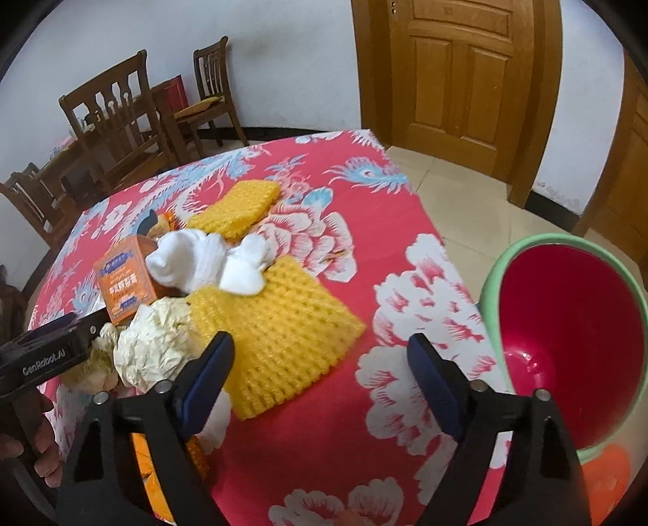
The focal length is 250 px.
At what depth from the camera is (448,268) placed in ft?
0.53

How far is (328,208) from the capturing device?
217 mm

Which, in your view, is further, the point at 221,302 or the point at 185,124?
the point at 185,124

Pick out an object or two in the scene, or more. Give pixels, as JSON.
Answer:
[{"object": "yellow foam net", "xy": [284, 323]}]

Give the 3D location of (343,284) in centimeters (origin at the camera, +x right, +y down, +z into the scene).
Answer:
(1.4, 1.0, 16.4)

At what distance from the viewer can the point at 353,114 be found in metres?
1.21

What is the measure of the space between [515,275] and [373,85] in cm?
122.1

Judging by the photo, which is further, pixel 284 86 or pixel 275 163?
pixel 284 86

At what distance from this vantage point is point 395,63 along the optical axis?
988 millimetres

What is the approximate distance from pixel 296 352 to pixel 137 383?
94 millimetres

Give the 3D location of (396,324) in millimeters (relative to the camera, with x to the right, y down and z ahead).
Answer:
(44, 33, 141)

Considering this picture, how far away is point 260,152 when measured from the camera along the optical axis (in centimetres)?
31.8

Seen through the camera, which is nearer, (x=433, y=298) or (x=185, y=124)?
(x=433, y=298)

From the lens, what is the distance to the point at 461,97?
93.3 cm

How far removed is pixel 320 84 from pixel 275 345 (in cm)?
150.0

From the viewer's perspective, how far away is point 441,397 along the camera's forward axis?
0.237 feet

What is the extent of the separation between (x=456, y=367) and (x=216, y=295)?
12.7 cm

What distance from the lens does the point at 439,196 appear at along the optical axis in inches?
42.41
